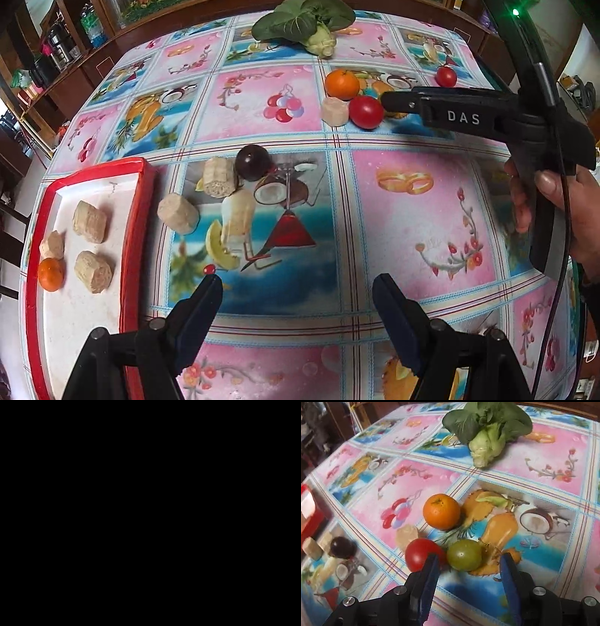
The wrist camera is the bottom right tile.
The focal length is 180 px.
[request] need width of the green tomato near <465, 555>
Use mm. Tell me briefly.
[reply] About 28mm across.
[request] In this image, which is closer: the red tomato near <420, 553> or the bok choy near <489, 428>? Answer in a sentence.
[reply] It's the red tomato.
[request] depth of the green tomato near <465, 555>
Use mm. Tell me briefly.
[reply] Estimated at 125mm.
